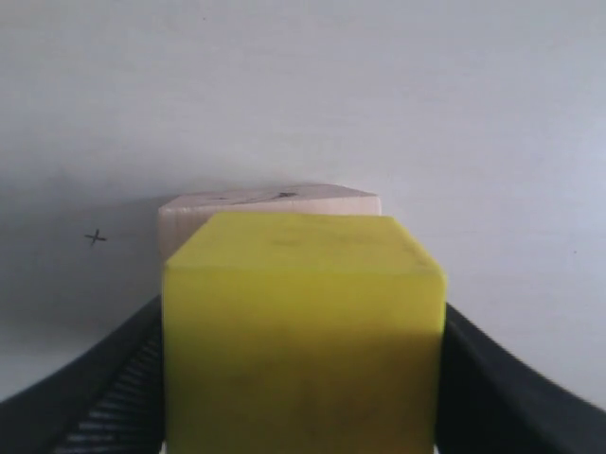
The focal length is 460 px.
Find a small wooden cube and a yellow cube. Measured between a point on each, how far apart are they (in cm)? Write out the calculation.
Small wooden cube: at (182, 217), depth ≈ 15.7 cm
Yellow cube: at (304, 319), depth ≈ 9.7 cm
Gap in the image plane ≈ 4.5 cm
Depth gap = 15.7 - 9.7 = 6.0 cm
Distance = sqrt(gap in the image plane^2 + depth gap^2) = sqrt(4.5^2 + 6.0^2) = 7.5 cm
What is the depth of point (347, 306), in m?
0.097
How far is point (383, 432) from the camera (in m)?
0.101
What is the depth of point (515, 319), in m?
0.266
